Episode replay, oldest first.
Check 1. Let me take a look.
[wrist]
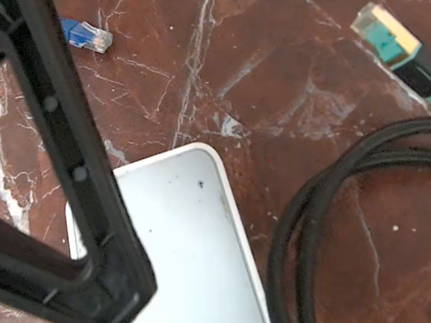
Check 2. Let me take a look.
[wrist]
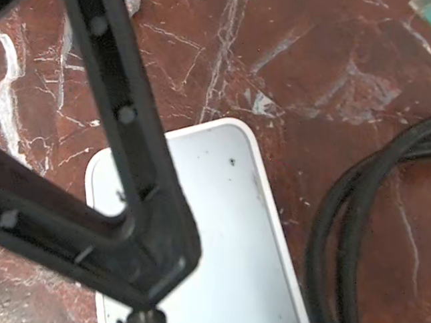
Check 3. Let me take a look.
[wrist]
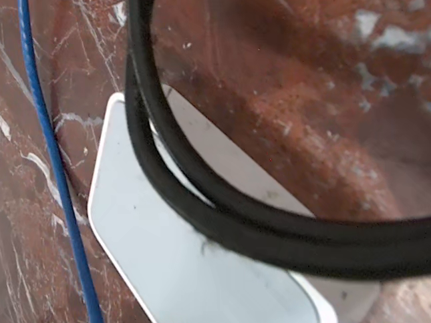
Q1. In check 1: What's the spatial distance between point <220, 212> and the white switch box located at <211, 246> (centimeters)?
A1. 1.3 cm

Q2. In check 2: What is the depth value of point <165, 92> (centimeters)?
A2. 21.5 cm

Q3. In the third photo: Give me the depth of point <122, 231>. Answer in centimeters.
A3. 18.2 cm

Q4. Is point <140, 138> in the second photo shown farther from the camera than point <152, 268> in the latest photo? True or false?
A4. false

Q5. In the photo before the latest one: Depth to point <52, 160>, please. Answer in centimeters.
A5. 20.9 cm

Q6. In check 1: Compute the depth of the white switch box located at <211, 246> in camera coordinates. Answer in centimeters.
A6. 18.1 cm

